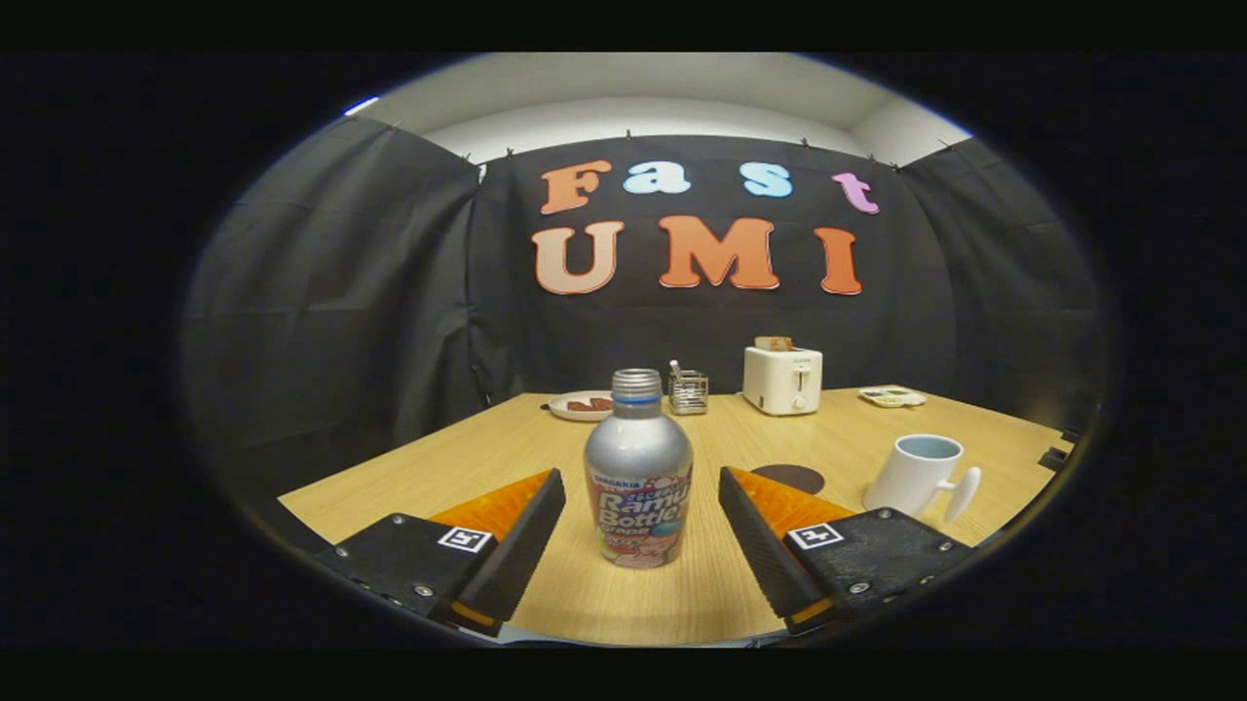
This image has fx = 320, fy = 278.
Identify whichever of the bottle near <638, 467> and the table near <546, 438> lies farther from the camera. The table, I'd say.
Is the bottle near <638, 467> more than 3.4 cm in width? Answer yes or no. Yes.
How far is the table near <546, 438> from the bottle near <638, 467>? About 0.447 m, straight-line.
